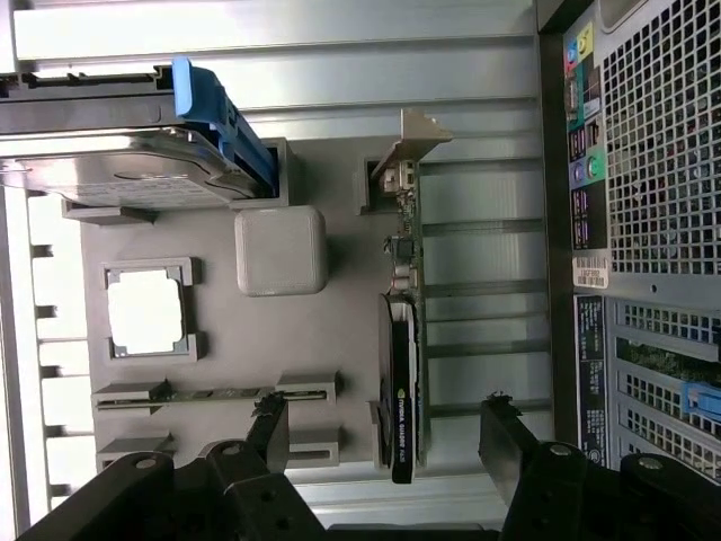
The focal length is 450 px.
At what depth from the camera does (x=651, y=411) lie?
23.3 centimetres

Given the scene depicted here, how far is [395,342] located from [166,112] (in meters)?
0.135

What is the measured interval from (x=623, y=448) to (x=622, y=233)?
132 mm

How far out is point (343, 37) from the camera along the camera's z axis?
0.285m

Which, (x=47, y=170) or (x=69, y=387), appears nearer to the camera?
(x=47, y=170)

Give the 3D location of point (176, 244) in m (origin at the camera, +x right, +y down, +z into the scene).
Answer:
(-0.117, -0.020, 0.282)

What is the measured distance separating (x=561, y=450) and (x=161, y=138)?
14.2cm

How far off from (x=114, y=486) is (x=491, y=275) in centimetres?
24.8

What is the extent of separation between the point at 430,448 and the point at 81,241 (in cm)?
26.4

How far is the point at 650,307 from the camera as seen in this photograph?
229 mm

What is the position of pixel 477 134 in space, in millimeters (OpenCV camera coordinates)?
(76, -92, 286)

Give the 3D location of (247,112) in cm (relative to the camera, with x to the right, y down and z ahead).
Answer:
(-7.3, -10.7, 28.8)

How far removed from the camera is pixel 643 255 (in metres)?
0.207

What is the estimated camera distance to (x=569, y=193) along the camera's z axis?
27.1 centimetres

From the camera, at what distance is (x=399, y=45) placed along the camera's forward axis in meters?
0.285

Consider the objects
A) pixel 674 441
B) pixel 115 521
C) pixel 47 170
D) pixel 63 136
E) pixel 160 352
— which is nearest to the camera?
pixel 115 521

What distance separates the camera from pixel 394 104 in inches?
11.28

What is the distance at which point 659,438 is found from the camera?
0.229m

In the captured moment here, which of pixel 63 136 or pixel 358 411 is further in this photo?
pixel 358 411

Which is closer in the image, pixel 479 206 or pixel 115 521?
pixel 115 521

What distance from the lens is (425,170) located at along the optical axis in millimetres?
288

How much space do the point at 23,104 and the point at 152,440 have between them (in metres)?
0.217

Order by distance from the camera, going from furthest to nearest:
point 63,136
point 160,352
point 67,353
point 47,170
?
point 67,353 → point 160,352 → point 47,170 → point 63,136
